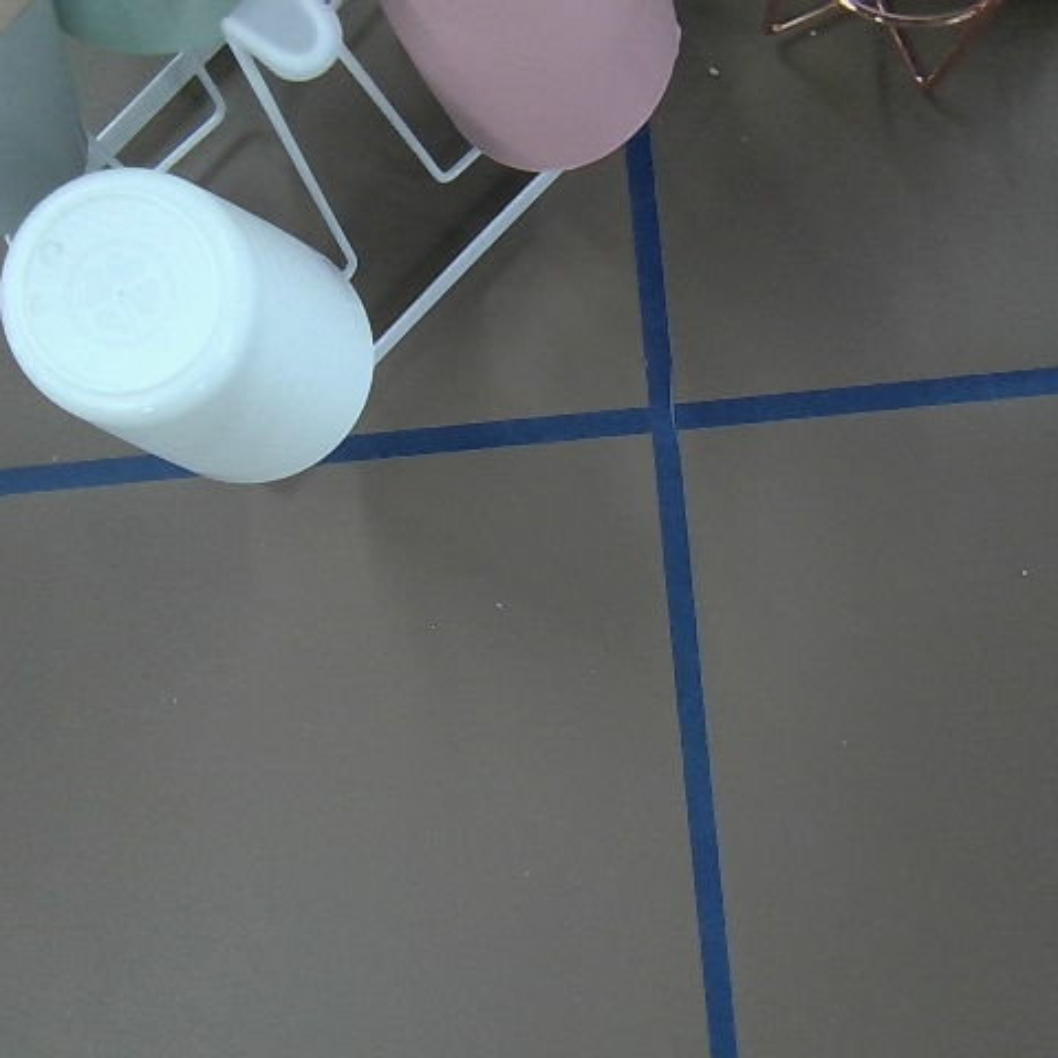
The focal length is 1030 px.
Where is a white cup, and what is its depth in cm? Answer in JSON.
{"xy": [164, 314], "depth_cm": 22.5}
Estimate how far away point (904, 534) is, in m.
0.373
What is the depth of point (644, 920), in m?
0.375
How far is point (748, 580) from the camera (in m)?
0.375
